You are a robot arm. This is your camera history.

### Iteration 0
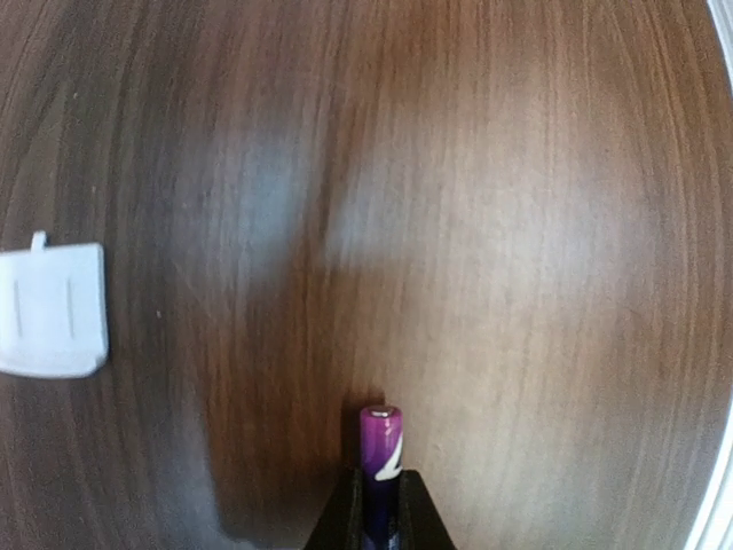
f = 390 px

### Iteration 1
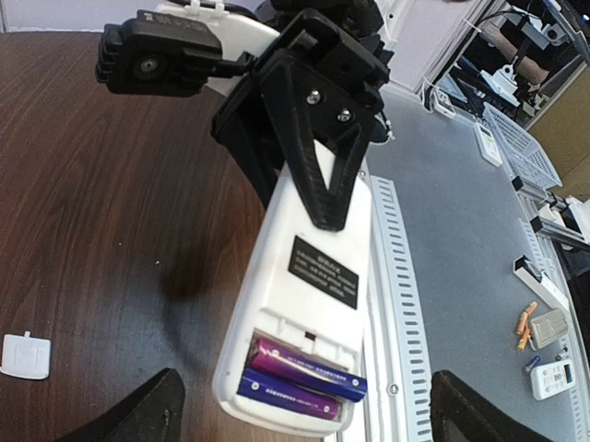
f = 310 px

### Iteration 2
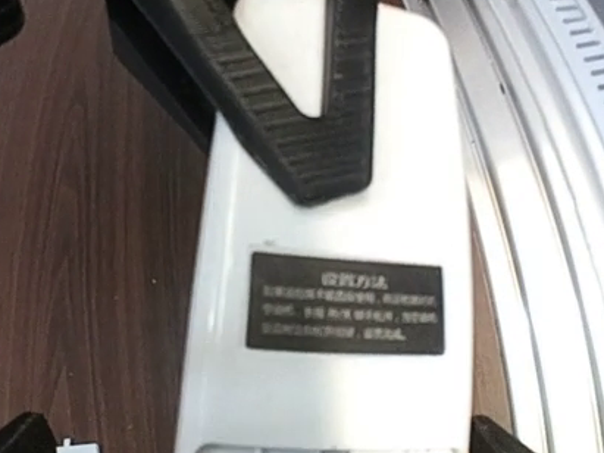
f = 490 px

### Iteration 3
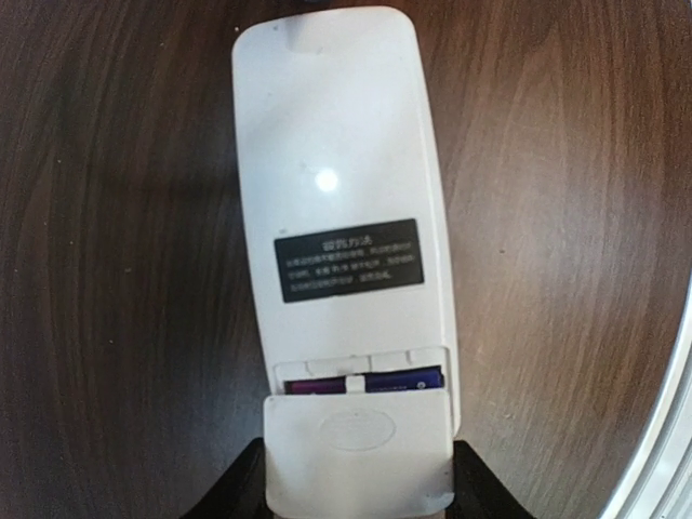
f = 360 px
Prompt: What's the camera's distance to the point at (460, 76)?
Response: 0.104 m.

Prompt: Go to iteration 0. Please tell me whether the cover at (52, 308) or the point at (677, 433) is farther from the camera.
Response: The point at (677, 433).

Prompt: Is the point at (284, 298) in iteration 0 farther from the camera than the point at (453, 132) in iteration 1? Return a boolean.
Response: False

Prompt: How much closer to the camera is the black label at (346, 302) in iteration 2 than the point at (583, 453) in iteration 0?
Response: 0.023 m.

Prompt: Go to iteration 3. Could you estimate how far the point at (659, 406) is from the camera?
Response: 0.112 m.

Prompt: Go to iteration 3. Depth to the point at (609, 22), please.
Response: 0.099 m.

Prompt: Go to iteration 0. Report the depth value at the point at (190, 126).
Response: 0.090 m.

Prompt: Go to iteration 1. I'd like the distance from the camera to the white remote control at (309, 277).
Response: 0.112 m.

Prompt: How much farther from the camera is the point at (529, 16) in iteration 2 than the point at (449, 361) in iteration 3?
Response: 0.195 m.

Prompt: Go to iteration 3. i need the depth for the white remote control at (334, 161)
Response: 0.089 m.

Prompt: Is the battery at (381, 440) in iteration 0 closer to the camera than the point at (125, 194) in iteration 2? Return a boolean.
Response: True

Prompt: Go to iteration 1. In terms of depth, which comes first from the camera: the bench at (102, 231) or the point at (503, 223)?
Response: The bench at (102, 231).

